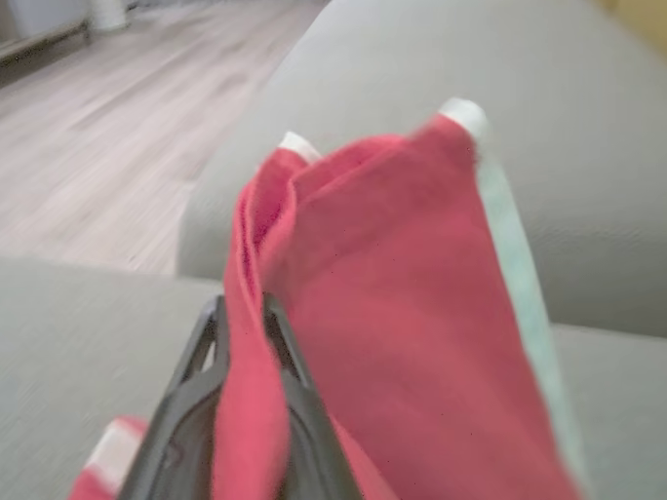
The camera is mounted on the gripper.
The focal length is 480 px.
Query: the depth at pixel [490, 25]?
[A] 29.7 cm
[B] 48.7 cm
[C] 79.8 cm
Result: C
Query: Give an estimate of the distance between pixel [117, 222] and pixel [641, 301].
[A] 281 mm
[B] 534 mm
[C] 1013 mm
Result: C
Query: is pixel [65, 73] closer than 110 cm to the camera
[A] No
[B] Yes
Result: A
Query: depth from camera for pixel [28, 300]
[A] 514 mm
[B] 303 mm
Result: B
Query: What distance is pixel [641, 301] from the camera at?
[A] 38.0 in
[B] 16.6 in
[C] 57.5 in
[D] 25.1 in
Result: B
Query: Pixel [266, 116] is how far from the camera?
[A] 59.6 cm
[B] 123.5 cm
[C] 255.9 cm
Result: A
